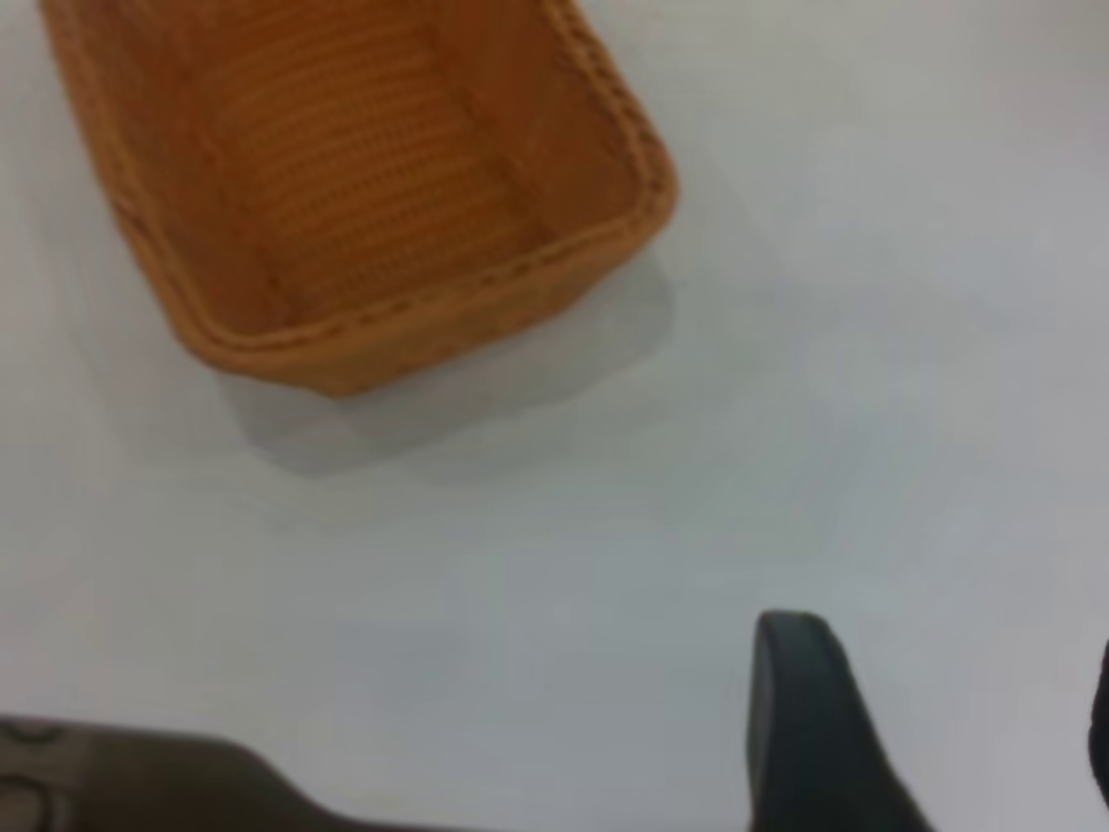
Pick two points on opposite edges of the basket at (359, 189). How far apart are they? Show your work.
True size ≈ 20.9 cm
Opposite edges: (110, 198), (674, 198)
Size in the image = 674 - 110 = 564 px
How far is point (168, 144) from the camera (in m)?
0.45
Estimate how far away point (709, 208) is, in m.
0.49
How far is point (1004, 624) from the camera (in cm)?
40.6
